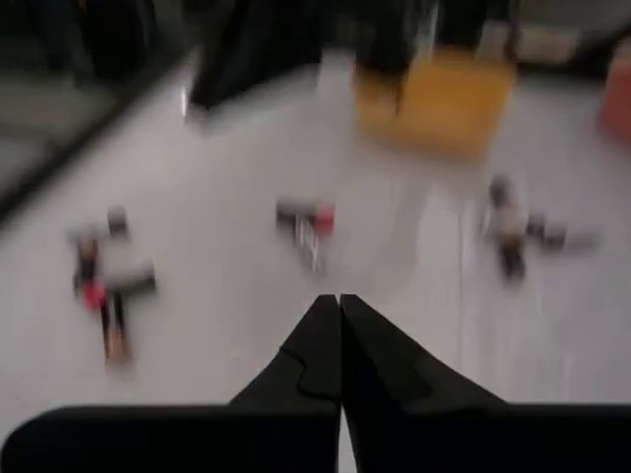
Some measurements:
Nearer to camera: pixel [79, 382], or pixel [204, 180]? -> pixel [79, 382]
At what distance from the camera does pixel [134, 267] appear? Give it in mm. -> about 318 mm
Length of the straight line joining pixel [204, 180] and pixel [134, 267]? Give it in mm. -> about 117 mm
